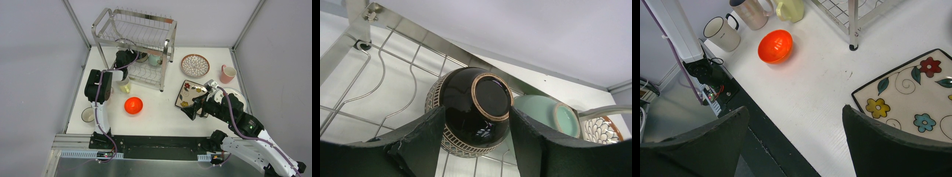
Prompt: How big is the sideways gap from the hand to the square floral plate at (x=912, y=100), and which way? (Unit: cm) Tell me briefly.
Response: Best guess: 24.4 cm to the right.

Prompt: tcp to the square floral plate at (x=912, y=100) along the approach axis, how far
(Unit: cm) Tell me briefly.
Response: 11.1 cm along the approach axis.

